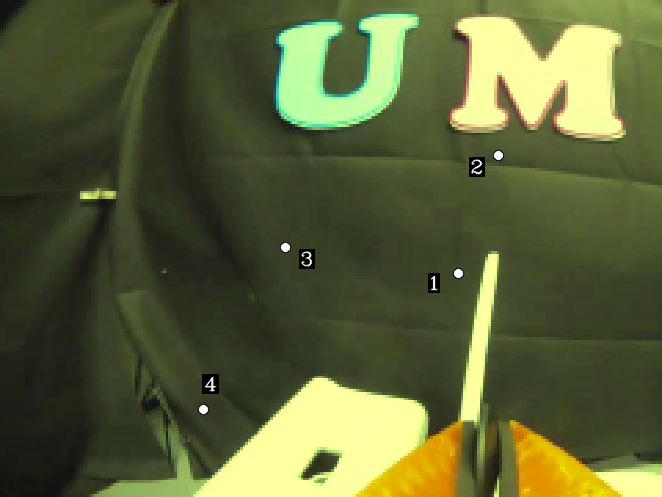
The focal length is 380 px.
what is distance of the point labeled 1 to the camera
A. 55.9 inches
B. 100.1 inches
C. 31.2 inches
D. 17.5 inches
C
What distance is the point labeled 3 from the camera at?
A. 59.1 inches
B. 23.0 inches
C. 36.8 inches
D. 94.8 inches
C
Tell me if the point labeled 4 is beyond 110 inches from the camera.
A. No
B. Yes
A
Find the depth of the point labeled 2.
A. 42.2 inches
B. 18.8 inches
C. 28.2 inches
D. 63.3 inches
C
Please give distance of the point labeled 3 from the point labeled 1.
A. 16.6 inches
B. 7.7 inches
A
